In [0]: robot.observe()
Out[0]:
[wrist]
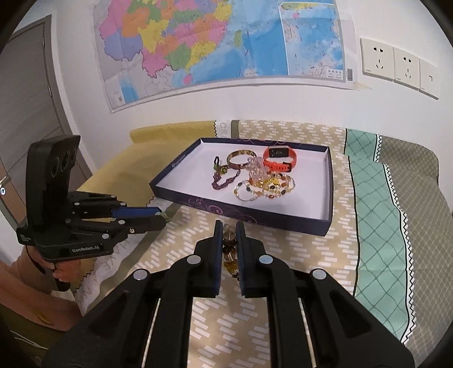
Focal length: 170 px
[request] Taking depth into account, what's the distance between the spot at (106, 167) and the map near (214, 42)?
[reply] ~50.6 centimeters
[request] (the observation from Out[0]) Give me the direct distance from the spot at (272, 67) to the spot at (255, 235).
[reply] ~35.7 centimeters
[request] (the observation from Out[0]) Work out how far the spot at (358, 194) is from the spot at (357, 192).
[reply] ~0.6 centimeters
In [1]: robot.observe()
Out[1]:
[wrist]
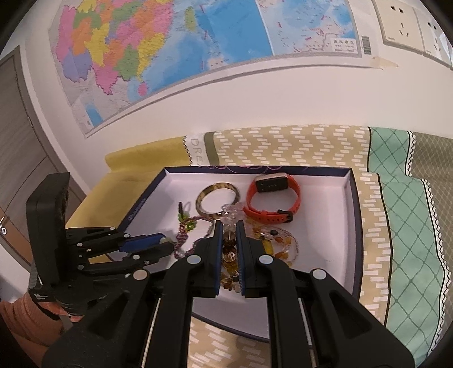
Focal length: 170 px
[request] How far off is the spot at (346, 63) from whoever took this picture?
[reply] ~15.9 centimeters
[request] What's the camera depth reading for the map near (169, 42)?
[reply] ~22.0 centimeters
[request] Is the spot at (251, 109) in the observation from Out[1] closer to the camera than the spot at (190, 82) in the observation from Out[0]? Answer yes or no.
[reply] Yes
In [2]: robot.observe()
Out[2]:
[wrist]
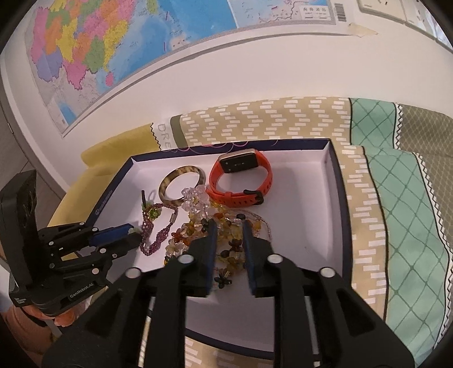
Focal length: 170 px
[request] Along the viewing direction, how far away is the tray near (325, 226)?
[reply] ~12.8 centimeters
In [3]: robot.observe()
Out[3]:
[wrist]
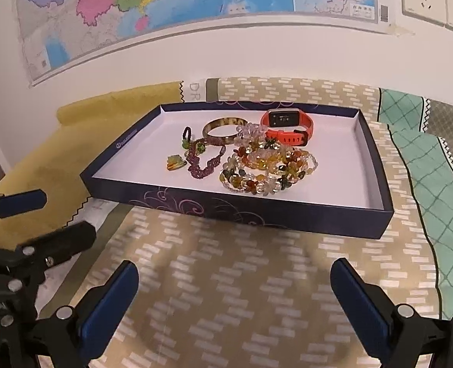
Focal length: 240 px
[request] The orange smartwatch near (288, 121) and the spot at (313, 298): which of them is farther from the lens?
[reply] The orange smartwatch near (288, 121)
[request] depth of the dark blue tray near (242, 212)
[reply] ~18.0 centimeters
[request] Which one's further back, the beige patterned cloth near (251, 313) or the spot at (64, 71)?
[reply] The spot at (64, 71)
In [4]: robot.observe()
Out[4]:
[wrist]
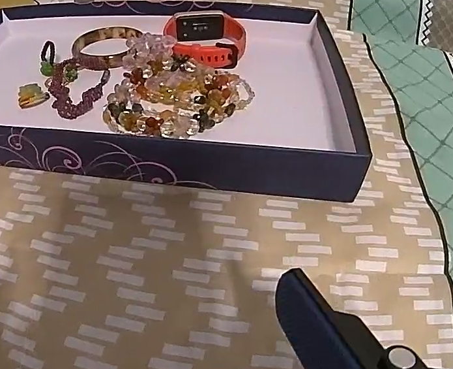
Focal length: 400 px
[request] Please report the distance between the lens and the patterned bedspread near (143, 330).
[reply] ~14.9 centimeters
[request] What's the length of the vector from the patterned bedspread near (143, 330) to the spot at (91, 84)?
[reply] ~18.8 centimeters
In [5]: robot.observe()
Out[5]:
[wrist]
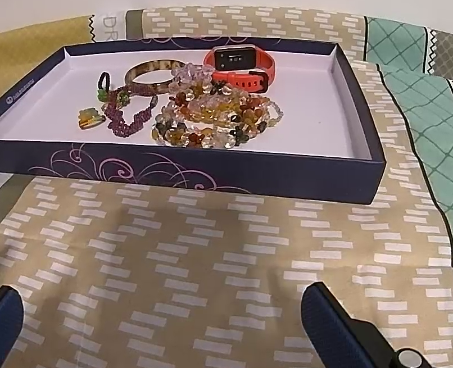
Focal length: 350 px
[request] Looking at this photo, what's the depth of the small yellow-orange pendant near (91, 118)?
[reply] ~25.8 centimeters
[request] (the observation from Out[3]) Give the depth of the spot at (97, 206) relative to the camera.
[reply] ~23.4 centimeters
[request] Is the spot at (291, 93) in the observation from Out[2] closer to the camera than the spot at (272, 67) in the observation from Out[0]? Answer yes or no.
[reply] Yes
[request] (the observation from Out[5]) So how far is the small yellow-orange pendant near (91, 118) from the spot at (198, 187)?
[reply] ~11.9 centimeters
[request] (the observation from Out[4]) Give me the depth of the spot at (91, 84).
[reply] ~26.8 centimeters
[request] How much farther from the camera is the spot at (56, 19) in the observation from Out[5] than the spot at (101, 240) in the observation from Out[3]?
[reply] 21.2 centimeters
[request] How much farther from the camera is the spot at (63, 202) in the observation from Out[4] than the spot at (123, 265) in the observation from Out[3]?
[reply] 9.2 centimeters
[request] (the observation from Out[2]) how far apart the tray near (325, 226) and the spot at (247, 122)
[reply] ~18.3 centimeters
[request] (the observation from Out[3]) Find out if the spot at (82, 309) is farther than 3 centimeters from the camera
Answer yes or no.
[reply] Yes
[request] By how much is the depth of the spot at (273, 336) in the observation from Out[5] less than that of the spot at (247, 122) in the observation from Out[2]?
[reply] 11.0 centimeters
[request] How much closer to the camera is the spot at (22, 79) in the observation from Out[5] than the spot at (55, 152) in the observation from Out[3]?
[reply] 10.2 centimeters
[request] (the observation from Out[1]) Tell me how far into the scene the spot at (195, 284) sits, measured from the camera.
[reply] ~6.6 centimeters
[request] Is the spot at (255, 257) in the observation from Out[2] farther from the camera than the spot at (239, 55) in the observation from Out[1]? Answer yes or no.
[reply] No
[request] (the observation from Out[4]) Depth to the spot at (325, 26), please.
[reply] ~29.3 centimeters
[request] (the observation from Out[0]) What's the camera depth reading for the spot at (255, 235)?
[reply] ~21.7 centimeters
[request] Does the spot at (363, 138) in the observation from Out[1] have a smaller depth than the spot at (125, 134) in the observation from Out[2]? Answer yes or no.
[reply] Yes
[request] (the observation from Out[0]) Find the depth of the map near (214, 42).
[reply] ~33.0 centimeters
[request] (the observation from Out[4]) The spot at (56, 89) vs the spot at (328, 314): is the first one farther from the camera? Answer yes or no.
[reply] Yes
